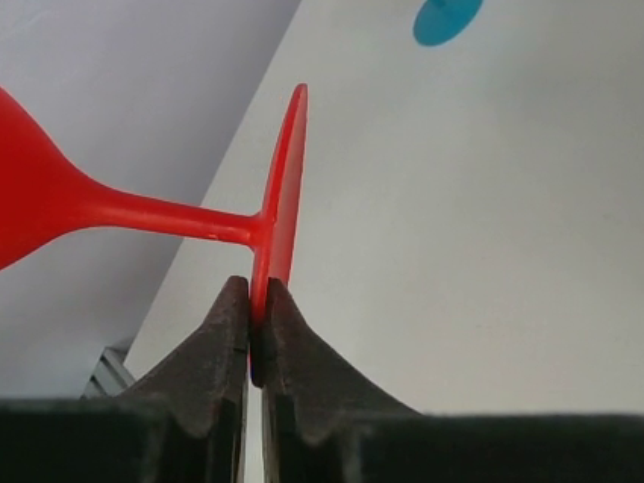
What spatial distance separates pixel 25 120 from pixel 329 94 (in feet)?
1.695

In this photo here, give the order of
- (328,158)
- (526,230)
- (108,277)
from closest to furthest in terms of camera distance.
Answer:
1. (526,230)
2. (328,158)
3. (108,277)

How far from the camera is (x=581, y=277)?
1.196 feet

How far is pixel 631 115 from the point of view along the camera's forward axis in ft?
1.259

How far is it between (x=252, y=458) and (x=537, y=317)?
12.58 inches

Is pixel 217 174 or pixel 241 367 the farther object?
pixel 217 174

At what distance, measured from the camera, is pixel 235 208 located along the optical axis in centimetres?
68.4

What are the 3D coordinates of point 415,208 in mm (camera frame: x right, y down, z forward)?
(74, -27, 482)

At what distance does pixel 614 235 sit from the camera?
360mm

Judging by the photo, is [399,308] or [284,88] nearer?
[399,308]

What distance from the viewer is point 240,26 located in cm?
79.9

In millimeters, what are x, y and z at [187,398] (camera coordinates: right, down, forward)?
(-18, 20, 76)

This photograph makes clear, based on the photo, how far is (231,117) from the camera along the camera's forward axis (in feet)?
2.686

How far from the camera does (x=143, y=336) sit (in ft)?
2.362

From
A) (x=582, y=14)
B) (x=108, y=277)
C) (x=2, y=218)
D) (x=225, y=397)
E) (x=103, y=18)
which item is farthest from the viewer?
(x=108, y=277)

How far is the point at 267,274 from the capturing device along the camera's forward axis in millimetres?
136

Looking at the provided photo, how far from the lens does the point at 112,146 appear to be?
0.729 meters

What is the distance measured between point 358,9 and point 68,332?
537 mm

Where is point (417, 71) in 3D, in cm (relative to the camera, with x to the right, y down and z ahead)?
(8.7, -15.6, 54.9)

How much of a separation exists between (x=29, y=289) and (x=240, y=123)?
1.176 ft

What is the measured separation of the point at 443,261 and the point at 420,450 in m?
0.415

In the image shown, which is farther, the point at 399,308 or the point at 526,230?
the point at 399,308

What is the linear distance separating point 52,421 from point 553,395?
35.4 centimetres
